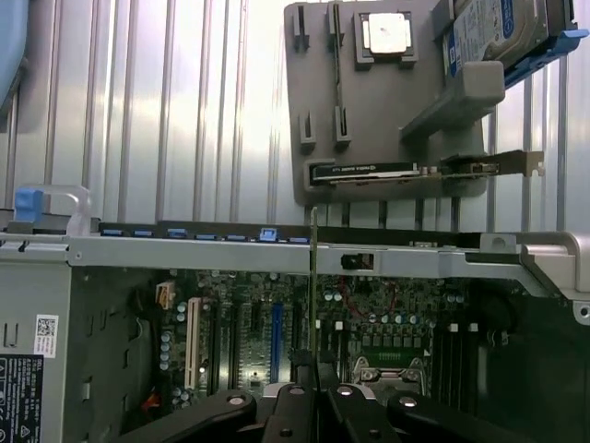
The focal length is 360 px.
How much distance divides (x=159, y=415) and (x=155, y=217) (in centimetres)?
19.3

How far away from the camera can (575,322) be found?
24.7 centimetres

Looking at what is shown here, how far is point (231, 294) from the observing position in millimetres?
365

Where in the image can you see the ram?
(314,278)

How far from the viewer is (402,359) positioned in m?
0.366

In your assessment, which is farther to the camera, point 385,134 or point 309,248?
point 385,134

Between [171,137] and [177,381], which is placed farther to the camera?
[171,137]

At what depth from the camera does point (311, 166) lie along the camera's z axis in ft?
1.145

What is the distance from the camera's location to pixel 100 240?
0.215m

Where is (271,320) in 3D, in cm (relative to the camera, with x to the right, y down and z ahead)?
(-2.3, 9.5, 36.5)

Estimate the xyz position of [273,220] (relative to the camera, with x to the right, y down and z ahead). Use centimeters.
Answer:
(-2.2, -0.6, 38.6)

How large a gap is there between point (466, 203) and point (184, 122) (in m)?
0.318

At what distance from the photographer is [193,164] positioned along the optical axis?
385mm

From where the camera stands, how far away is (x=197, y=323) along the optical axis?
354 mm

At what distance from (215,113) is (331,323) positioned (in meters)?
0.251

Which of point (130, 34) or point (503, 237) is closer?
point (503, 237)

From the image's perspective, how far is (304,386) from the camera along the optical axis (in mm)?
104

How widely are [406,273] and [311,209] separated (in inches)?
7.15
